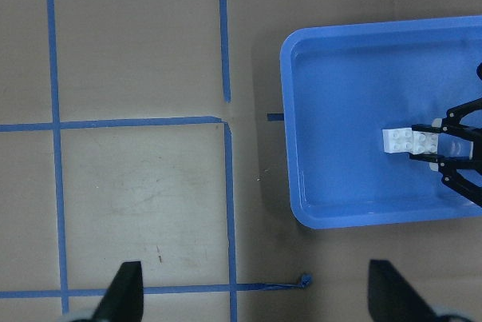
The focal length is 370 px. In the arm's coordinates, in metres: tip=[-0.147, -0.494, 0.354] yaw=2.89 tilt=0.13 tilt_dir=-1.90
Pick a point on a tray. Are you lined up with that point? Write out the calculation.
Tray: at (306, 209)
Spot straight below the gripper: (237, 175)
Offset right in the image ≈ 0.092 m
Offset up in the image ≈ -0.045 m
Image right, in the arm's axes = (cos(yaw), sin(yaw)) = (cos(2.89), sin(2.89)) = (-0.969, 0.249)
Image up, in the arm's axes = (-sin(yaw), cos(yaw)) = (-0.249, -0.969)
Move = offset right · image right + offset up · image up = 0.092 · (-0.969, 0.249) + (-0.045) · (-0.249, -0.969) = (-0.078, 0.067) m
Goal = tip + move = (-0.147, -0.494) + (-0.078, 0.067) = (-0.225, -0.427) m
Distance to move = √((-0.078)² + 0.067²) = 0.103 m
Lined up (within 0.02 m)? 0.103 ≥ 0.02, so no
